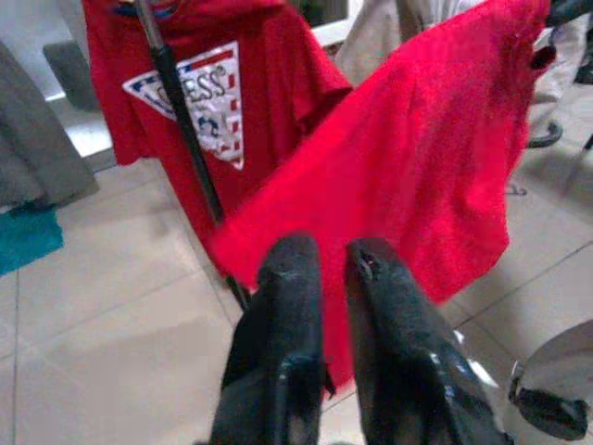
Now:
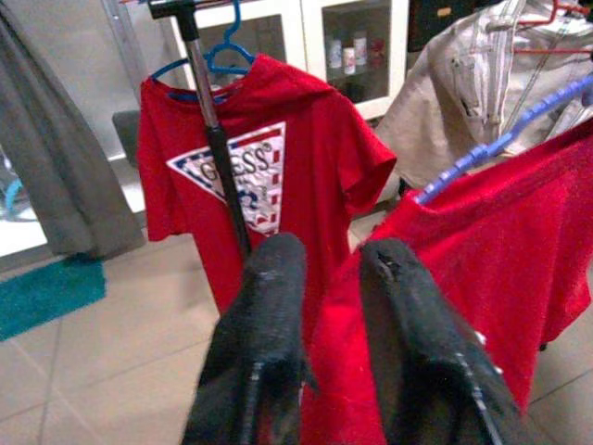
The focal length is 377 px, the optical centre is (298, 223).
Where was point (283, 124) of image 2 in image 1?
[235, 45]
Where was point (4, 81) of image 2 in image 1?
out of view
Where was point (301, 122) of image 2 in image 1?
[253, 43]
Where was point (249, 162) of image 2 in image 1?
[205, 87]
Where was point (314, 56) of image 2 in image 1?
out of view
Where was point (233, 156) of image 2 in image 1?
[187, 80]
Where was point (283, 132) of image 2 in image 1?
[236, 53]
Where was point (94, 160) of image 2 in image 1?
[29, 99]
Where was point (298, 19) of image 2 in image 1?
out of view
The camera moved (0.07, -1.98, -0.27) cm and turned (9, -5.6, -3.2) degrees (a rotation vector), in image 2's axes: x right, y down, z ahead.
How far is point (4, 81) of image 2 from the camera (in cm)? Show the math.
Match in image 1: out of view, so can't triangulate
Depth ≈ 104.3 cm
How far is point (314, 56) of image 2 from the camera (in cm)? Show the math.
Match in image 1: out of view, so can't triangulate
Depth ≈ 116.9 cm
